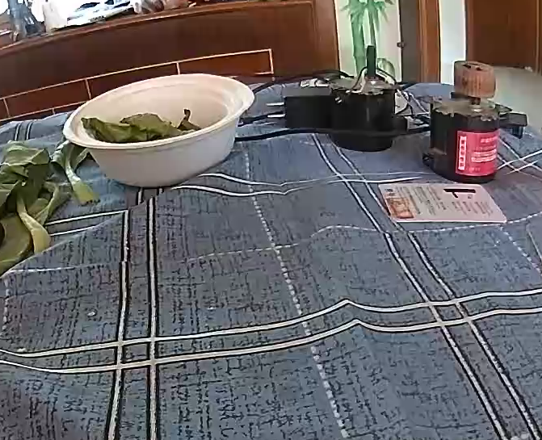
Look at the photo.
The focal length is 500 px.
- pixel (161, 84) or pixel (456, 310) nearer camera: pixel (456, 310)
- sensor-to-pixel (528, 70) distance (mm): 4095
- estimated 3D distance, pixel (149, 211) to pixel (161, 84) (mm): 166
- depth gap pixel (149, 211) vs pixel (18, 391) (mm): 134
